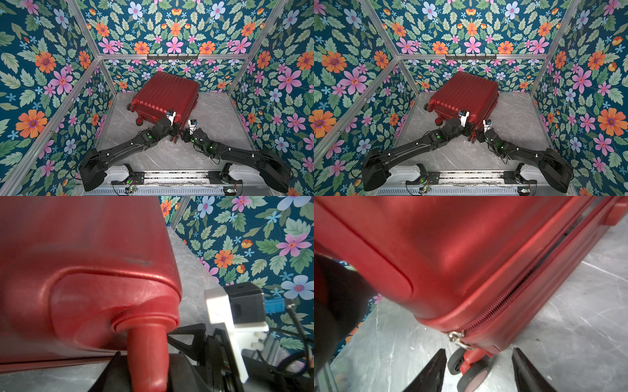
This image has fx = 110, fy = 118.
Prompt: Is the gripper to the left of the zipper @ <517, 291> in the image?
Response: yes

Prompt: Looking at the image, how far left or right of the fingertips is the caster wheel @ <471, 376>? Measure in m. Positive means right.
Response: -0.007

